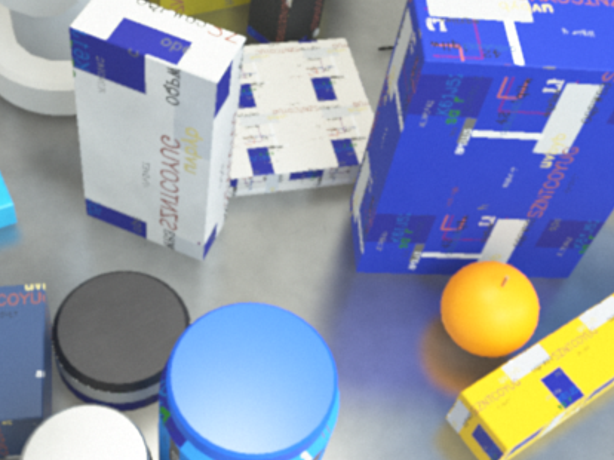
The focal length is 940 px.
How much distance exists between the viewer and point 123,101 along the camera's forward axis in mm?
546

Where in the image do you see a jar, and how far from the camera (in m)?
(243, 425), 0.432 m

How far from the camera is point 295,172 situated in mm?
678

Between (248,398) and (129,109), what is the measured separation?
201mm

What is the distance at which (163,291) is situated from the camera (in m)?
0.591

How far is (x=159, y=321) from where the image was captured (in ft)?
1.899

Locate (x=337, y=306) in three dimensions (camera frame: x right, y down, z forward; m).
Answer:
(0.021, 0.052, 0.643)

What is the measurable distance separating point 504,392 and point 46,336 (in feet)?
0.918

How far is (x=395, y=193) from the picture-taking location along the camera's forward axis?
1.924ft

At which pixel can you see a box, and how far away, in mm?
[582,359], 599 mm

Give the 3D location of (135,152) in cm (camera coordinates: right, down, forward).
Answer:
(-10.7, -4.9, 58.0)

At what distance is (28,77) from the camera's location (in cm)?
67.9

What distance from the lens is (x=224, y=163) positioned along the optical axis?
599 mm

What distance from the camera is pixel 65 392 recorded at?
1.907 feet
